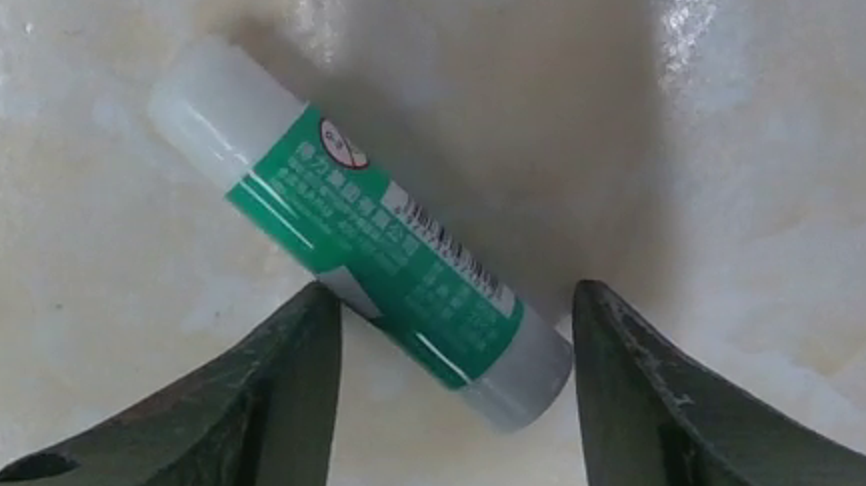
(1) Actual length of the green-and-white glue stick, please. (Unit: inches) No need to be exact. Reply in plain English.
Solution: Roughly 3 inches at its longest.
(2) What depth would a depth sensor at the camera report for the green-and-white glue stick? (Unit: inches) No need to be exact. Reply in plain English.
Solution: Maybe 5 inches.
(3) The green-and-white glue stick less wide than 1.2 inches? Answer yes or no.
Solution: Yes.
